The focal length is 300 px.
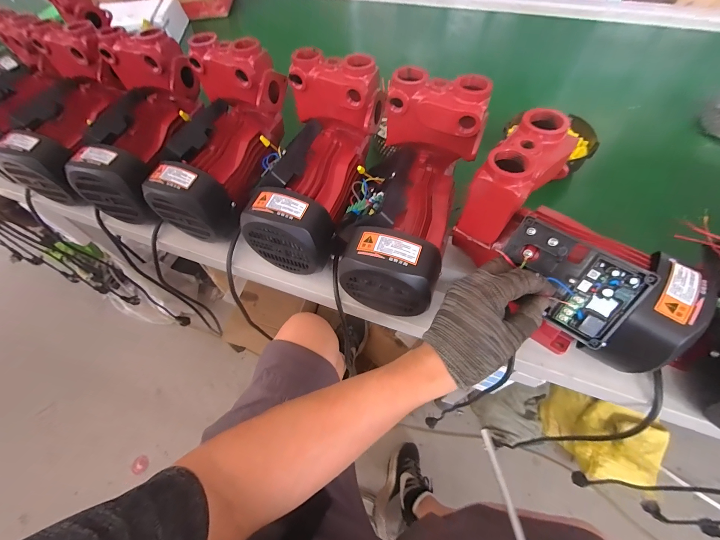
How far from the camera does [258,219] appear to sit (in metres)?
0.374

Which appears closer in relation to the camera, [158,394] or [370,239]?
[370,239]

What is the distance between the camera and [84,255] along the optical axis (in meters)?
1.337

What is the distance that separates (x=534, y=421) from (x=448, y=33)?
8.330 feet

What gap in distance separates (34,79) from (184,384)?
945 mm

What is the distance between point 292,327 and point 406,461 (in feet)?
2.118

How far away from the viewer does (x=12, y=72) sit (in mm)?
550

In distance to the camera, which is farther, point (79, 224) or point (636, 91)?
point (636, 91)

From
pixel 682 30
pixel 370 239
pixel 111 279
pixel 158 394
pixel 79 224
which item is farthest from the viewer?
pixel 682 30

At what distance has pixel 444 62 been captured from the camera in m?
2.386

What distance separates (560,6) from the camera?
1874mm

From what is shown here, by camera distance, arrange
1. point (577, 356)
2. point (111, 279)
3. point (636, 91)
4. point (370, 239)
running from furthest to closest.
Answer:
point (636, 91) → point (111, 279) → point (577, 356) → point (370, 239)

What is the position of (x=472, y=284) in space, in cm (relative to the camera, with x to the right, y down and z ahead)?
(10.9, 1.4, 29.4)

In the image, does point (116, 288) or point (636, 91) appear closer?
point (116, 288)

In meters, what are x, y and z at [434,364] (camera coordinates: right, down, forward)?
(0.070, 0.090, 0.289)

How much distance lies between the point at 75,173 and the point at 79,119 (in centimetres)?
15.8

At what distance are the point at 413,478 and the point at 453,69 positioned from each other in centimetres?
272.1

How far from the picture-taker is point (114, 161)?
0.433 meters

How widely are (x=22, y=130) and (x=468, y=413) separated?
4.056 feet

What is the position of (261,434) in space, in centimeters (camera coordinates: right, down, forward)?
(-9.4, 15.7, 29.0)

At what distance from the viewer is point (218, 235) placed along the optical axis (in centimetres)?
47.2

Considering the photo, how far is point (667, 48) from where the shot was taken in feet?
5.952

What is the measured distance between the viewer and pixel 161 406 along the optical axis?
41.08 inches
